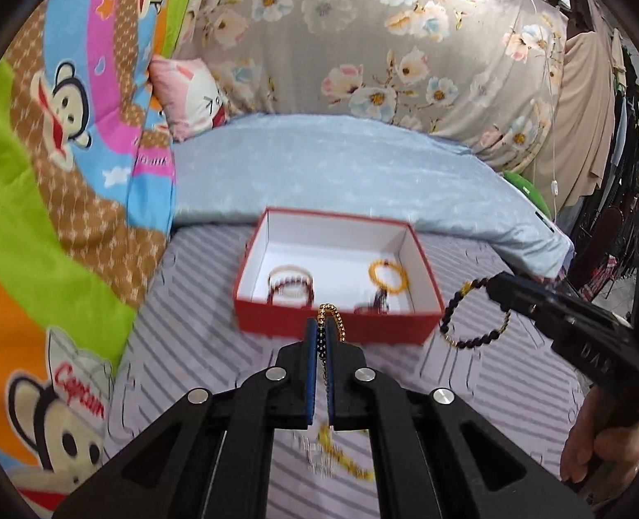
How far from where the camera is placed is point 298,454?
18.4 cm

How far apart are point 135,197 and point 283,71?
858mm

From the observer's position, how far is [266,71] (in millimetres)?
843

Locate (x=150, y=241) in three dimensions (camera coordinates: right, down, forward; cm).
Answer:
(-28.2, -2.9, 35.5)

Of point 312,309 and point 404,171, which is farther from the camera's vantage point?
point 404,171

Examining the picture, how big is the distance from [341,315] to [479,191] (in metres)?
0.74

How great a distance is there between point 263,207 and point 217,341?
0.812 ft

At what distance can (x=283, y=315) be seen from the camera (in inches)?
9.88

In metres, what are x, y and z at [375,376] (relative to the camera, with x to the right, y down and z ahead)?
(0.017, 0.035, 0.070)

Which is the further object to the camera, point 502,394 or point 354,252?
point 354,252

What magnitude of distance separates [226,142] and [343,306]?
656 mm

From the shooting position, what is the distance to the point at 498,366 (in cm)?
26.2

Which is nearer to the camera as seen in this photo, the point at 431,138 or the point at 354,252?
the point at 354,252

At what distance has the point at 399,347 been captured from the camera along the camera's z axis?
284 millimetres

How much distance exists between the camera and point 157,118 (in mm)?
570

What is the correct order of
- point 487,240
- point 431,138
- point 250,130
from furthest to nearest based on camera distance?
point 431,138, point 250,130, point 487,240

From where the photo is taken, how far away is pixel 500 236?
51.0 cm

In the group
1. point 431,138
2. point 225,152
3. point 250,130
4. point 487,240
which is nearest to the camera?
point 487,240

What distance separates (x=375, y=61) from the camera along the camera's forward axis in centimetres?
82.5

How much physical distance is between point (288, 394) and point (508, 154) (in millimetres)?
1466

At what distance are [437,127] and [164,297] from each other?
1324mm

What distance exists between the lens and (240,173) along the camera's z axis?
524mm

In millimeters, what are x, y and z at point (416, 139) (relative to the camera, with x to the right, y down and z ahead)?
(439, -543, 998)
